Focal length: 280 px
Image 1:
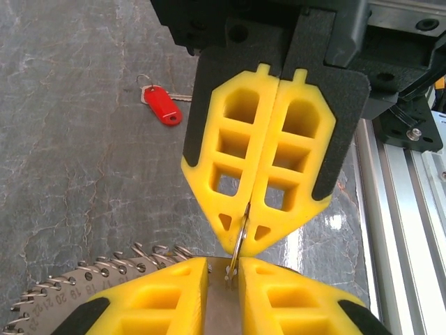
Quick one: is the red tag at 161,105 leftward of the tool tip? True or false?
True
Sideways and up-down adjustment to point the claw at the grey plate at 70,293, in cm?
6.8 left, 3.1 down
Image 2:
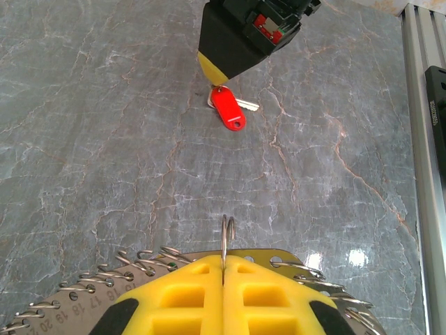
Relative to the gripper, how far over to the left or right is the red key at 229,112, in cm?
0.5 right
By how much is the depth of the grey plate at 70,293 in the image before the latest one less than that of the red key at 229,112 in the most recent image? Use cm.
14.4
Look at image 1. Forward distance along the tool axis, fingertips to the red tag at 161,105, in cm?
18.5
